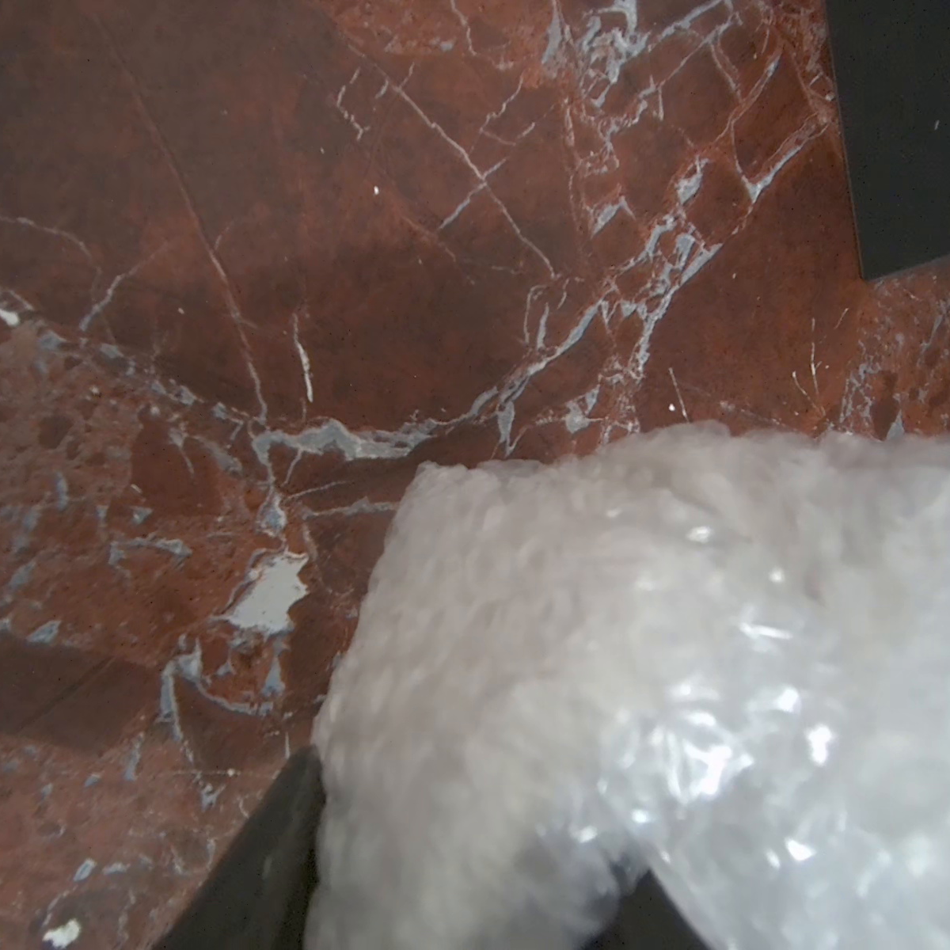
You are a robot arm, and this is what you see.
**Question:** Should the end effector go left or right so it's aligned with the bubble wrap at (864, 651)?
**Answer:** right

